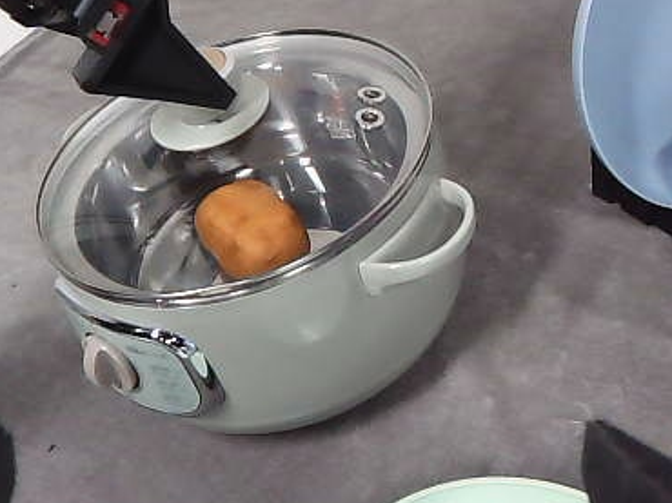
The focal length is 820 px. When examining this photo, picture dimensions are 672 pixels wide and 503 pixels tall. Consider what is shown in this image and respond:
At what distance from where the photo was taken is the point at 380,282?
41.2 cm

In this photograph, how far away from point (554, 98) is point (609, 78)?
174 mm

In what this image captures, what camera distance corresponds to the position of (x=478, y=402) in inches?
18.93

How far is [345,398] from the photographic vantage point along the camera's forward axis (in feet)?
1.504

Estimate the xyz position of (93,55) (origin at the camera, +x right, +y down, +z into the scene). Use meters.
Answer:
(-0.120, -0.097, 0.402)

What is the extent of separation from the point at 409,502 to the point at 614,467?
32.2 cm

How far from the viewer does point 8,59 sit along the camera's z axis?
962 millimetres

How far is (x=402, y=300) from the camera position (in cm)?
43.3

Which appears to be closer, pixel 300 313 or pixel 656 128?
pixel 300 313

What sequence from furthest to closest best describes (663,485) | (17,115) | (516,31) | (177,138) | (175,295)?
1. (17,115)
2. (516,31)
3. (177,138)
4. (175,295)
5. (663,485)

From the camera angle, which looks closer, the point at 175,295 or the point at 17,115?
the point at 175,295

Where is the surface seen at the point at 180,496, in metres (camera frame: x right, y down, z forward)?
(-0.091, 0.144, 0.480)

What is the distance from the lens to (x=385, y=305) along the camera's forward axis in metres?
0.428

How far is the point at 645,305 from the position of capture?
0.502 metres

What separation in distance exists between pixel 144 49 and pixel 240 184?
13.1 cm

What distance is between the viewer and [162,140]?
17.72 inches

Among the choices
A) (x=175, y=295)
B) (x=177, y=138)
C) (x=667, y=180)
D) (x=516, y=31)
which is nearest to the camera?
(x=175, y=295)

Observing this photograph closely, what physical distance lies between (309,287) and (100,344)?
0.123 m

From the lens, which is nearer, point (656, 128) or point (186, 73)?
point (186, 73)

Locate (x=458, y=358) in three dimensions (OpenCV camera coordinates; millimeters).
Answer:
(75, 65, 505)

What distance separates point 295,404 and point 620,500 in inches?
13.86

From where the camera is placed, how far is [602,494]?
10.6 centimetres

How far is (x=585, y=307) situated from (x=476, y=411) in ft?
0.323
